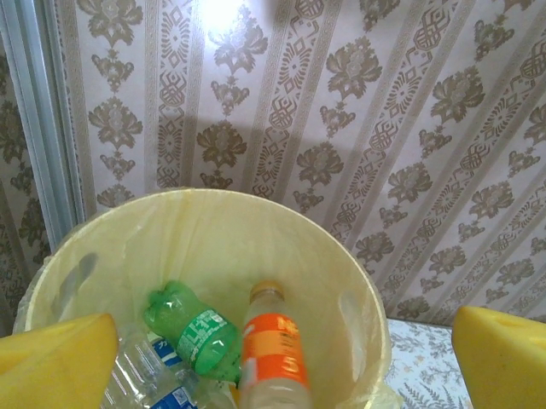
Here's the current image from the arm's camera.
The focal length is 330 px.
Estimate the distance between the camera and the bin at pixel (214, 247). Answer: 39.8cm
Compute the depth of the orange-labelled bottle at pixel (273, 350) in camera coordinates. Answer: 29.5cm
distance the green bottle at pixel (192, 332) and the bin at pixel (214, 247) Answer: 9.9cm
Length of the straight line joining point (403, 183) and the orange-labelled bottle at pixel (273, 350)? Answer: 32.4cm
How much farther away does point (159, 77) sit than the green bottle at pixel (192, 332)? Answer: 6.0cm
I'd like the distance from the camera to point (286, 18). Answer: 36.8cm
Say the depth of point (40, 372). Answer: 6.7cm
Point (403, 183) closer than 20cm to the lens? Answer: nope
